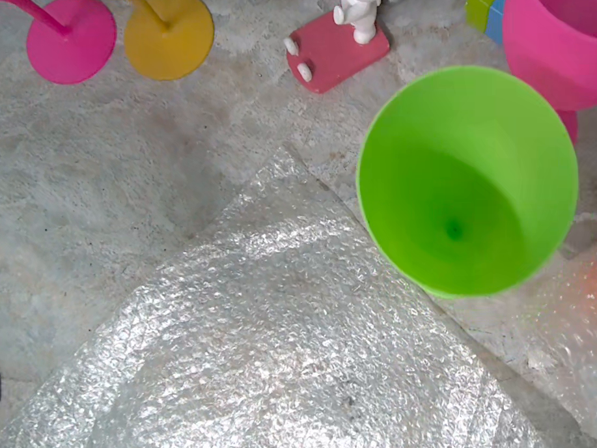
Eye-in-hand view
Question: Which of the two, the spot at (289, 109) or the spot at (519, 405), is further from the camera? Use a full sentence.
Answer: Between the spot at (289, 109) and the spot at (519, 405), the more distant from the lens is the spot at (289, 109).

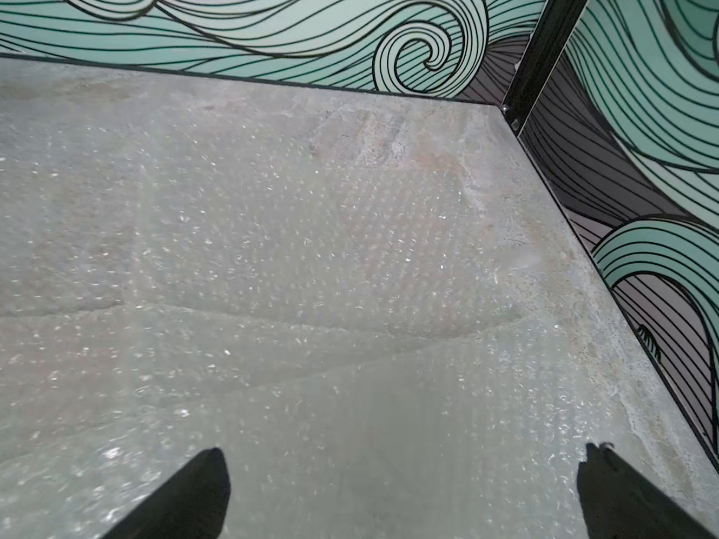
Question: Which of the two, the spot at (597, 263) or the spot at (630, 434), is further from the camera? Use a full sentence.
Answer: Between the spot at (597, 263) and the spot at (630, 434), the more distant from the lens is the spot at (597, 263).

